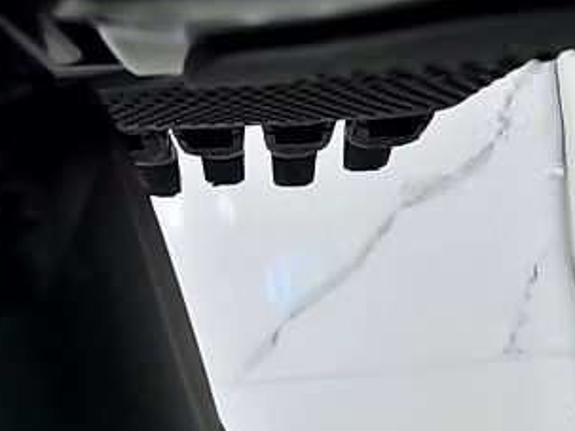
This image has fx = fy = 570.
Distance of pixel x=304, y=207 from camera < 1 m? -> Yes.
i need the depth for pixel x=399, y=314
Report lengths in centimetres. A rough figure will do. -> 56 cm.
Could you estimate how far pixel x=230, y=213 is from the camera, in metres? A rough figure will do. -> 0.59 m.
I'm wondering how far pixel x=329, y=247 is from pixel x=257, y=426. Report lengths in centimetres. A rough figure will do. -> 21 cm.
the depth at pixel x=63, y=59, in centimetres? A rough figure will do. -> 6 cm.
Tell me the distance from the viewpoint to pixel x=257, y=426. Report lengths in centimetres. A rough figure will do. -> 59 cm.
